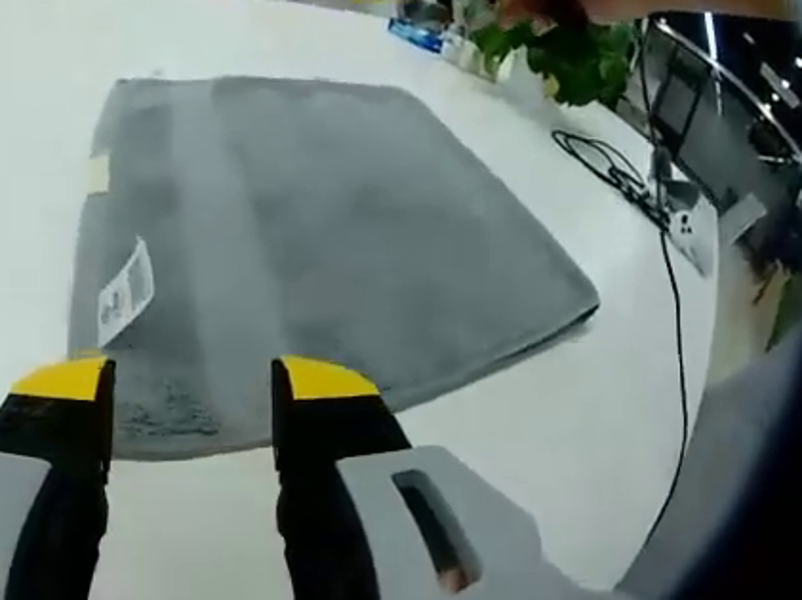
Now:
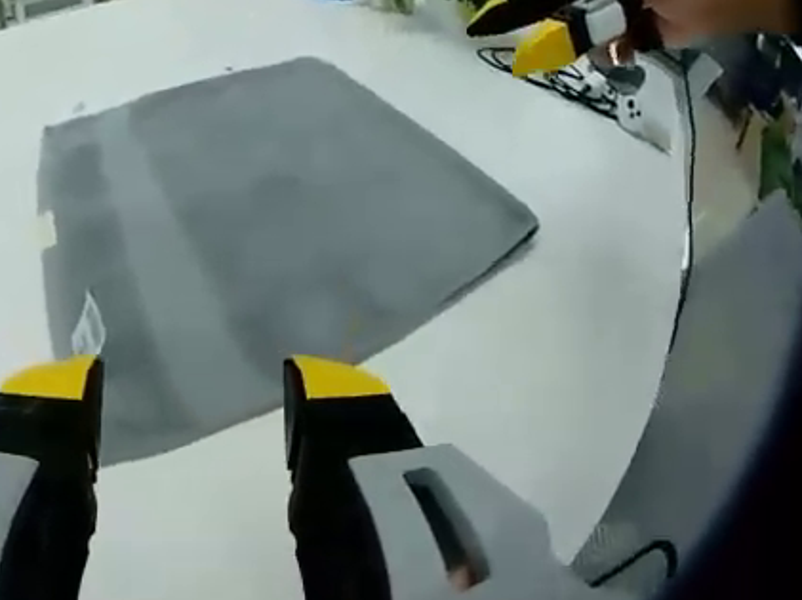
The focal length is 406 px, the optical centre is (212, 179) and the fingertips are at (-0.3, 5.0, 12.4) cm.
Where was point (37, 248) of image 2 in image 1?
[83, 191]
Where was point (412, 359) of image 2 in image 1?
[467, 408]
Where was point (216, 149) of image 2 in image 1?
[296, 145]
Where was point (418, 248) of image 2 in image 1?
[486, 298]
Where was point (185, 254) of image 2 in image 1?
[249, 240]
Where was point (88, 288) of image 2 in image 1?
[141, 237]
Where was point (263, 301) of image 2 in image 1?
[323, 316]
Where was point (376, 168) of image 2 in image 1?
[453, 208]
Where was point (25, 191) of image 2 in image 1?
[81, 135]
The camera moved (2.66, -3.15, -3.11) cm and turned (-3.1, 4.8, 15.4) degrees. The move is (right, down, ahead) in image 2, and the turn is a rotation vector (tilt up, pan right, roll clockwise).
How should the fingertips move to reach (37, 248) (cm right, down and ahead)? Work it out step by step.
In image 1: (83, 191)
Lens distortion: too large to triangulate
Depth by eye ≈ 27.9 cm
Right of the camera ≈ -13.0 cm
Down from the camera ≈ 5.1 cm
Offset = (right, down, depth) - fingertips = (-13.0, 5.1, 27.9) - (-0.3, 5.0, 12.4) = (-12.7, 0.1, 15.5) cm
If I closed now, would that point be between the fingertips? no
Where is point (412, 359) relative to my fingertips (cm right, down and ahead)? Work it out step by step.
In image 1: (467, 408)
Lens distortion: too large to triangulate
Depth by eye ≈ 19.6 cm
Right of the camera ≈ 11.5 cm
Down from the camera ≈ 10.3 cm
Offset = (right, down, depth) - fingertips = (11.5, 10.3, 19.6) - (-0.3, 5.0, 12.4) = (11.8, 5.3, 7.2) cm
If I closed now, would that point be between the fingertips? no
